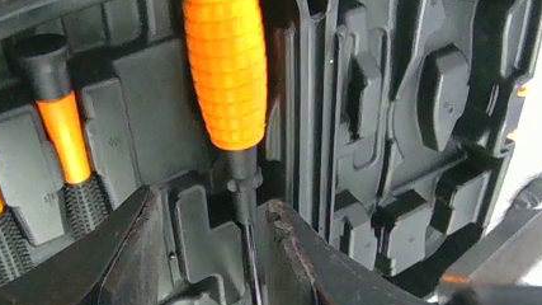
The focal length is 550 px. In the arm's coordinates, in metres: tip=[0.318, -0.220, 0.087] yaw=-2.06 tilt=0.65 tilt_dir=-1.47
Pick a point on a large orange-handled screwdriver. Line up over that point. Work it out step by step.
Large orange-handled screwdriver: pixel (220, 0)
Going straight down, the gripper lands at: (127, 128)
Error right in the picture ~ 0.031 m
Error up in the picture ~ 0.042 m
Picture right, in the arm's axes = (cos(yaw), sin(yaw)) = (cos(-2.06), sin(-2.06)) = (-0.470, -0.883)
Picture up, in the arm's axes = (-sin(yaw), cos(yaw)) = (0.883, -0.470)
Move = error right * picture right + error up * picture up = 0.031 * (-0.470, -0.883) + 0.042 * (0.883, -0.470) = (0.023, -0.047) m
Target = tip + move = (0.318, -0.220) + (0.023, -0.047) = (0.341, -0.267) m
Length of the move = sqrt(0.023**2 + (-0.047)**2) = 0.052 m
Lined up to begin with (within 0.02 m)? 0.052 >= 0.02, so no
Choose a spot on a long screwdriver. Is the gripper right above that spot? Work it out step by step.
Long screwdriver: pixel (45, 50)
Going straight down, the gripper lands at: (127, 128)
Error right in the picture ~ -0.024 m
Error up in the picture ~ 0.035 m
Picture right, in the arm's axes = (cos(yaw), sin(yaw)) = (cos(-2.06), sin(-2.06)) = (-0.470, -0.883)
Picture up, in the arm's axes = (-sin(yaw), cos(yaw)) = (0.883, -0.470)
Move = error right * picture right + error up * picture up = -0.024 * (-0.470, -0.883) + 0.035 * (0.883, -0.470) = (0.042, 0.005) m
Target = tip + move = (0.318, -0.220) + (0.042, 0.005) = (0.360, -0.215) m
Length of the move = sqrt(0.042**2 + 0.005**2) = 0.042 m
Lined up (within 0.02 m)? 0.042 >= 0.02, so no
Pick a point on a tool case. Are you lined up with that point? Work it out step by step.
Tool case: pixel (406, 6)
Going straight down, the gripper lands at: (127, 128)
Error right in the picture ~ 0.138 m
Error up in the picture ~ 0.020 m
Picture right, in the arm's axes = (cos(yaw), sin(yaw)) = (cos(-2.06), sin(-2.06)) = (-0.470, -0.883)
Picture up, in the arm's axes = (-sin(yaw), cos(yaw)) = (0.883, -0.470)
Move = error right * picture right + error up * picture up = 0.138 * (-0.470, -0.883) + 0.020 * (0.883, -0.470) = (-0.047, -0.131) m
Target = tip + move = (0.318, -0.220) + (-0.047, -0.131) = (0.271, -0.351) m
Length of the move = sqrt((-0.047)**2 + (-0.131)**2) = 0.139 m
Lined up (within 0.02 m)? 0.139 >= 0.02, so no
